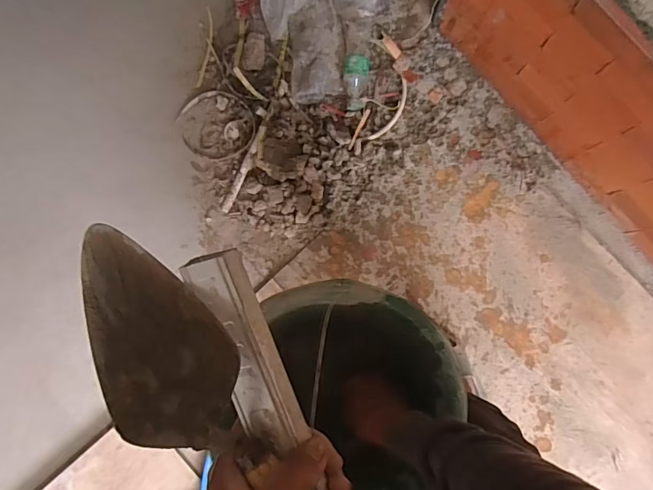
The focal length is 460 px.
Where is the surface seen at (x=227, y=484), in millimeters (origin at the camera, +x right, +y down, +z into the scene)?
(-62, 152, 287)

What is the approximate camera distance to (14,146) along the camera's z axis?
1.226m

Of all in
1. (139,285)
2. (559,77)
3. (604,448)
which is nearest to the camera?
(139,285)

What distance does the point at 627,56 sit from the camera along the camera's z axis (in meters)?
0.736

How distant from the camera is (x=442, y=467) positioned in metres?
0.401

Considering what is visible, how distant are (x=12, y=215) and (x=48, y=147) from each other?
0.199 m

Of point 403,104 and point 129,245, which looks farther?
point 403,104

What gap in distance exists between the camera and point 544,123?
1.045 meters

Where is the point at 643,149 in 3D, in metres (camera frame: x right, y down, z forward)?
(0.600, -0.179, 0.847)

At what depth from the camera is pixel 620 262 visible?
3.612ft

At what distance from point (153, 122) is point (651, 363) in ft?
4.471

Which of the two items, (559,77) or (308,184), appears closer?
(559,77)

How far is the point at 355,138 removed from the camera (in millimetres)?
1114

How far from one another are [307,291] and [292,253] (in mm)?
650

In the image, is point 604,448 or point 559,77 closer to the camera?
point 559,77

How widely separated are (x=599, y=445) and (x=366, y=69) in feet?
3.468

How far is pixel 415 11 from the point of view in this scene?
1.156m

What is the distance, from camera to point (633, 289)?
106.4 cm

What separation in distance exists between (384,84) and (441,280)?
19.95 inches

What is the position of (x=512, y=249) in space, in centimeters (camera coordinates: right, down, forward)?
(45.5, 1.2, 110.0)

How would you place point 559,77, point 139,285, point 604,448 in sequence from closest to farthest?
1. point 139,285
2. point 559,77
3. point 604,448

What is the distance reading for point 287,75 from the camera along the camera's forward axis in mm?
1148
